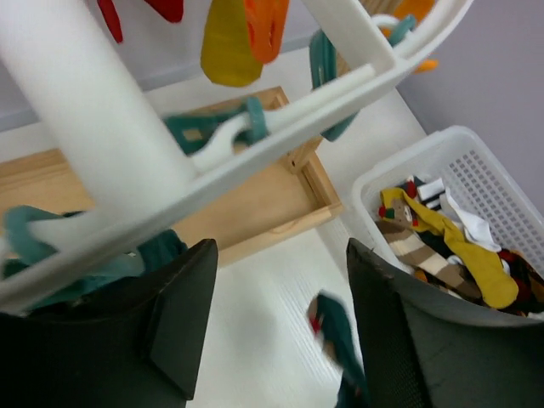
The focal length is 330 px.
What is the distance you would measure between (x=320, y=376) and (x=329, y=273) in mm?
149

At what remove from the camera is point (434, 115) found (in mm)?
665

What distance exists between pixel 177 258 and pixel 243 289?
1.260ft

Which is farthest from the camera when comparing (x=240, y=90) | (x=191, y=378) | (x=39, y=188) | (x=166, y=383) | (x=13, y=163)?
(x=240, y=90)

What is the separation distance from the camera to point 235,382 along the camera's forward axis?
0.45 metres

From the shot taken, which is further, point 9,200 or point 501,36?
point 501,36

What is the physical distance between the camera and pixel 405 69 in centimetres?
10.1

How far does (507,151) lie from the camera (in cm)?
56.8

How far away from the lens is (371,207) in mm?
552

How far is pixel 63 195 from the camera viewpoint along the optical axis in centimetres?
47.6

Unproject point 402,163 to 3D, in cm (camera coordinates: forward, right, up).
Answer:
(49.8, 18.9, 6.1)

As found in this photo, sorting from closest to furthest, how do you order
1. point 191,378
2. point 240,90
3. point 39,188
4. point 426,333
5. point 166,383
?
point 426,333, point 166,383, point 191,378, point 39,188, point 240,90

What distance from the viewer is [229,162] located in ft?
0.30

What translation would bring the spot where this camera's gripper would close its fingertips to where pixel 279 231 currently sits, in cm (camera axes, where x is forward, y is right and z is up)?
(32.5, 0.3, -2.0)

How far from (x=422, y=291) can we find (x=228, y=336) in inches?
16.68

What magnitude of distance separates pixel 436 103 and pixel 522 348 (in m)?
0.71

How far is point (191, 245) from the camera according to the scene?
19.30 inches

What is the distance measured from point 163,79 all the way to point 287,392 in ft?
1.79

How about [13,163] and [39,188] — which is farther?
[39,188]

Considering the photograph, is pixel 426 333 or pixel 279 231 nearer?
pixel 426 333

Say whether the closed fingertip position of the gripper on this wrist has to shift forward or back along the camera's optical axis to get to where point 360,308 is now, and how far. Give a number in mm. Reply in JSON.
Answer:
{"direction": "back", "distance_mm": 26}

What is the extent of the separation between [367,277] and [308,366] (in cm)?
41.5

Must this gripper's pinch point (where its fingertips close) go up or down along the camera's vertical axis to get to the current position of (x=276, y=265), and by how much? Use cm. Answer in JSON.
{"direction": "down", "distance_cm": 7.5}

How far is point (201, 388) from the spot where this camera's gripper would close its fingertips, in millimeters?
378

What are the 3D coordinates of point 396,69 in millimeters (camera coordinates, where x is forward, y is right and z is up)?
(100, 36, 41)

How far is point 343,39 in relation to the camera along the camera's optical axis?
110 millimetres

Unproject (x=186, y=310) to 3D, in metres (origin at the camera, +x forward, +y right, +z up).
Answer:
(0.108, -0.029, -0.035)
